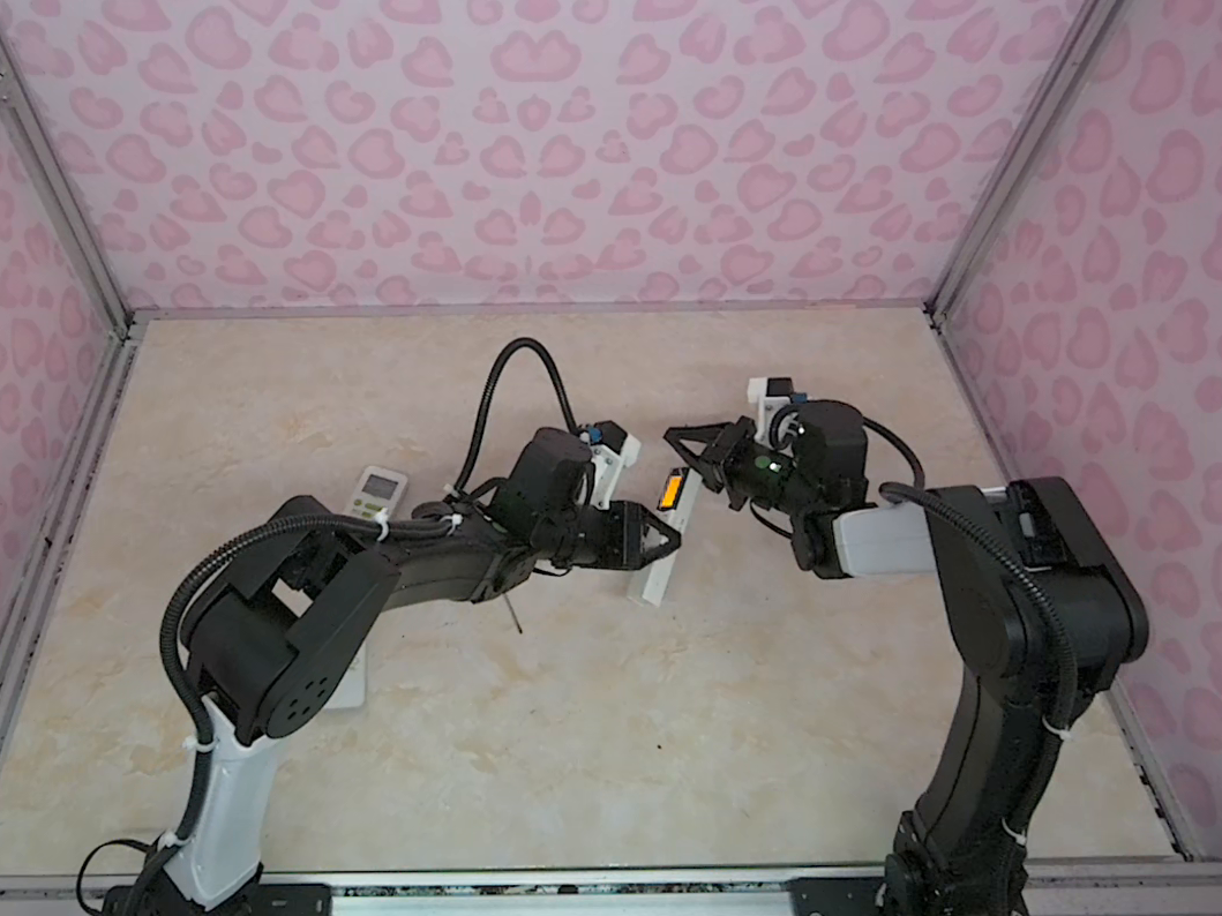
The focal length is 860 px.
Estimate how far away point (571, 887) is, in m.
0.777
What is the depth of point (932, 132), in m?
1.057
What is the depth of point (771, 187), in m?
1.117
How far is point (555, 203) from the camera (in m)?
1.133
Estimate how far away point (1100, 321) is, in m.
0.974
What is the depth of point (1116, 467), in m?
0.953
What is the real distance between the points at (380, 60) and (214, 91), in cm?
19.9
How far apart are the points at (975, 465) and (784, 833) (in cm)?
52.8
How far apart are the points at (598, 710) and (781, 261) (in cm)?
67.5
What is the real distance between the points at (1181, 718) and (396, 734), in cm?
78.6
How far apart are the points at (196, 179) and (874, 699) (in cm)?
98.1
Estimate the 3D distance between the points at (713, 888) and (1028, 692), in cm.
37.9
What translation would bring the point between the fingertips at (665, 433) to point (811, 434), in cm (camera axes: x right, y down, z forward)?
10.3, -0.8, -16.9
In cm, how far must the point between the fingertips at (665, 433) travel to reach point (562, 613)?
23.2
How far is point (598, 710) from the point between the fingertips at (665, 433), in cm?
30.9
